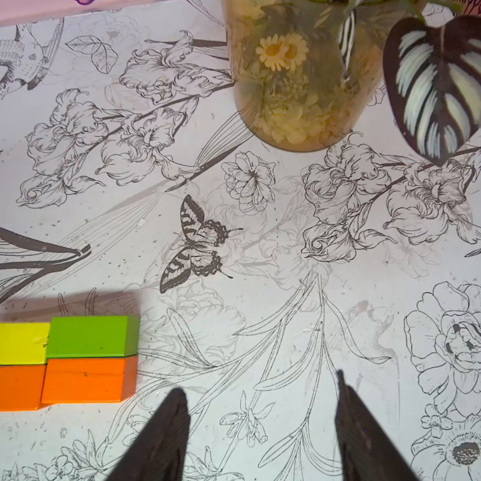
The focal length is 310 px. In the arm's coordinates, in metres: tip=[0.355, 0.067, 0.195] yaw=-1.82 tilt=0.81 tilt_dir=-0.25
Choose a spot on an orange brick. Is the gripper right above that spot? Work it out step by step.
Orange brick: at (80, 379)
Where the gripper would land: (262, 368)
Offset right in the picture ≈ -0.140 m
Offset up in the picture ≈ -0.007 m
Picture right, in the arm's axes = (cos(yaw), sin(yaw)) = (cos(-1.82), sin(-1.82)) = (-0.247, -0.969)
Picture up, in the arm's axes = (-sin(yaw), cos(yaw)) = (0.969, -0.247)
Move = offset right × picture right + offset up × picture up = -0.140 × (-0.247, -0.969) + (-0.007) × (0.969, -0.247) = (0.028, 0.137) m
New position = tip + move = (0.355, 0.067) + (0.028, 0.137) = (0.383, 0.204) m
Distance to move = √(0.028² + 0.137²) = 0.140 m
Lined up (within 0.02 m)? 0.140 ≥ 0.02, so no
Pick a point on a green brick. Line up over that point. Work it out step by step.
Green brick: at (107, 335)
Where the gripper would land: (262, 368)
Offset right in the picture ≈ -0.124 m
Offset up in the picture ≈ 0.023 m
Picture right, in the arm's axes = (cos(yaw), sin(yaw)) = (cos(-1.82), sin(-1.82)) = (-0.247, -0.969)
Picture up, in the arm's axes = (-sin(yaw), cos(yaw)) = (0.969, -0.247)
Move = offset right × picture right + offset up × picture up = -0.124 × (-0.247, -0.969) + 0.023 × (0.969, -0.247) = (0.053, 0.114) m
New position = tip + move = (0.355, 0.067) + (0.053, 0.114) = (0.408, 0.181) m
Distance to move = √(0.053² + 0.114²) = 0.126 m
Already lined up (within 0.02 m)? 0.126 ≥ 0.02, so no
